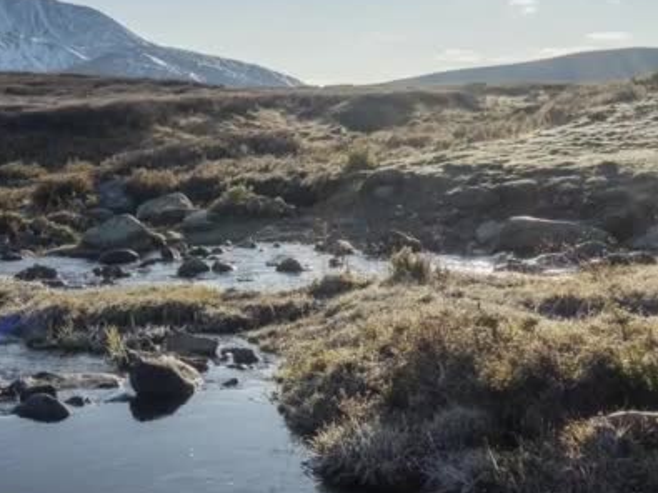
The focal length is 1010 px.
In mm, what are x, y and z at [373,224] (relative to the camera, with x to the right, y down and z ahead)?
(1431, -715, 32173)

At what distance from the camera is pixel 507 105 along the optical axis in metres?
65.9

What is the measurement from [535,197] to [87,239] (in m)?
13.9

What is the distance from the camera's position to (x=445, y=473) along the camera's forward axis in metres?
11.4

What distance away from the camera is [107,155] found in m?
49.3

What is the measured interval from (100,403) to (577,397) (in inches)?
285

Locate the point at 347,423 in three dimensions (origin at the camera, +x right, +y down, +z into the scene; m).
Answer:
(0.24, 2.28, 13.02)

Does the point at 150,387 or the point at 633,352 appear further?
the point at 150,387

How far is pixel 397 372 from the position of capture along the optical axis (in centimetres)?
1380

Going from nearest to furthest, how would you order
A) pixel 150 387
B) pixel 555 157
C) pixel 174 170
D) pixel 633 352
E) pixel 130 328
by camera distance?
pixel 633 352 → pixel 150 387 → pixel 130 328 → pixel 555 157 → pixel 174 170

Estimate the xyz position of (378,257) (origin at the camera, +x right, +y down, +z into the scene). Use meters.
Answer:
(1.39, 0.30, 28.08)

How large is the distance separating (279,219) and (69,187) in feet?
31.7

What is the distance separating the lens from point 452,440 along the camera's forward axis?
479 inches

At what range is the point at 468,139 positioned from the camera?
45.1m

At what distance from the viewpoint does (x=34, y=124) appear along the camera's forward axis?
52.4 metres

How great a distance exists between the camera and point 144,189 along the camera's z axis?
1553 inches

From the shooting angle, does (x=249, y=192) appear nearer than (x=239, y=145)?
Yes

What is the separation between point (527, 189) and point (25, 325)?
1672 centimetres

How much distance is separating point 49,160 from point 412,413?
3827 cm

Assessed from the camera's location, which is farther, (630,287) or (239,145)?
(239,145)

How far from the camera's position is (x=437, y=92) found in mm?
73402

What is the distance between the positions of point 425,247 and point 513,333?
50.7ft

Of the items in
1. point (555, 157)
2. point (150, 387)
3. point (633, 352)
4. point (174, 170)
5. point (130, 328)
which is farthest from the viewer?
point (174, 170)
